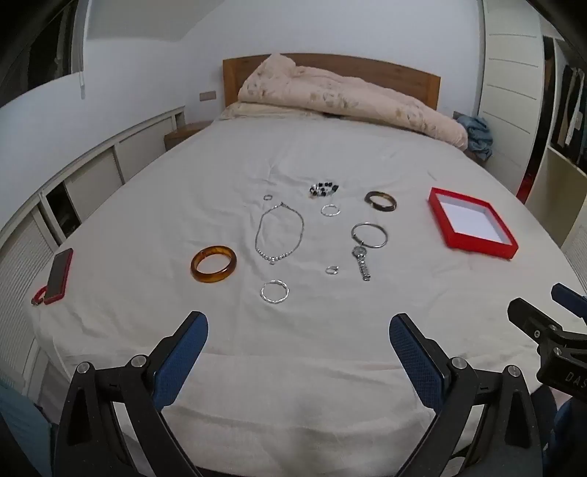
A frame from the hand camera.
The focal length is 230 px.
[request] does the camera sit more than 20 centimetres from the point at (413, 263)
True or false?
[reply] True
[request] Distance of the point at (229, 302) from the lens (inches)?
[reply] The depth is 11.6 inches.
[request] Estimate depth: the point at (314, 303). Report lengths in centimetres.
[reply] Depth: 29.5 centimetres.
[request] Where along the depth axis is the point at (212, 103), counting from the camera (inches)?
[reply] About 64.0 inches from the camera.
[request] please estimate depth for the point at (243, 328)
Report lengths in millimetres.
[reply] Maybe 265 millimetres.
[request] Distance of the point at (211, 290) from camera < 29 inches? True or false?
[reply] True
